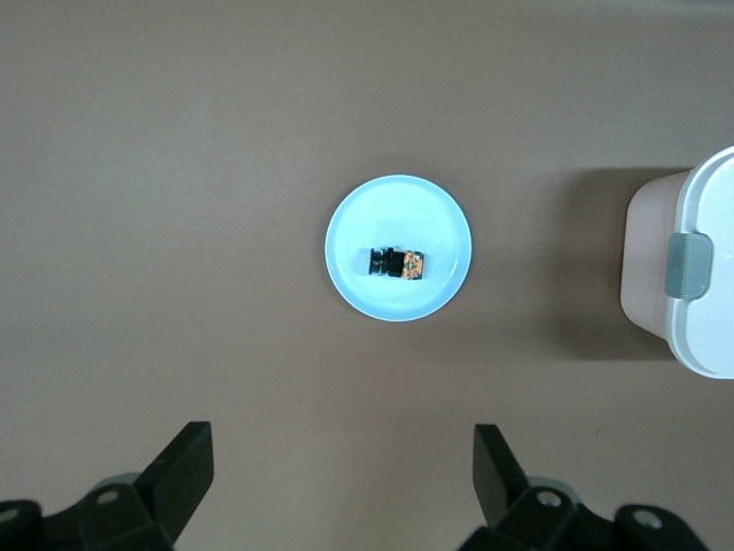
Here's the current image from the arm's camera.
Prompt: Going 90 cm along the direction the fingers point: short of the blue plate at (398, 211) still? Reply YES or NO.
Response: NO.

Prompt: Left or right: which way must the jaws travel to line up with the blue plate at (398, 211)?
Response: Right.

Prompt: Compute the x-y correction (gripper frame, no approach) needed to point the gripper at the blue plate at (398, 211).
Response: 4.5 cm right and 11.4 cm up.

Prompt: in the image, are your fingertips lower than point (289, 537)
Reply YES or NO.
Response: NO.

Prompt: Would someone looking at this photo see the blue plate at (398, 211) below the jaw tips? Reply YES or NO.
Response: NO.

